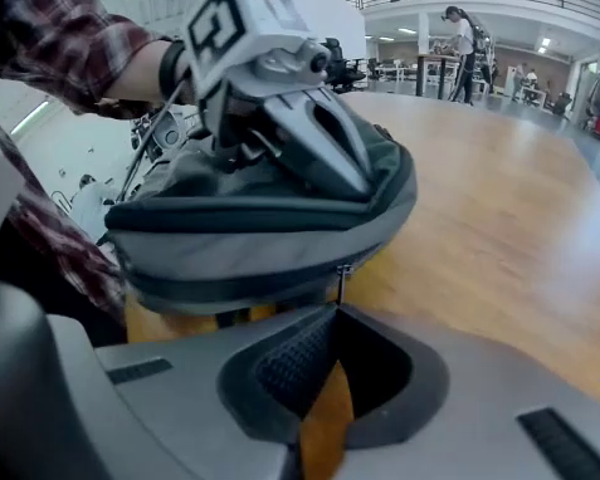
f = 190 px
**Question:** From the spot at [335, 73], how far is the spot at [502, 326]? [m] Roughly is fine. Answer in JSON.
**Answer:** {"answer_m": 3.75}

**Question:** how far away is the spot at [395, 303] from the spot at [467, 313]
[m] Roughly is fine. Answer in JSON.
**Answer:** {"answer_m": 0.05}

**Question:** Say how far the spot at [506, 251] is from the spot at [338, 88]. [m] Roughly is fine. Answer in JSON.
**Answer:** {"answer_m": 3.87}

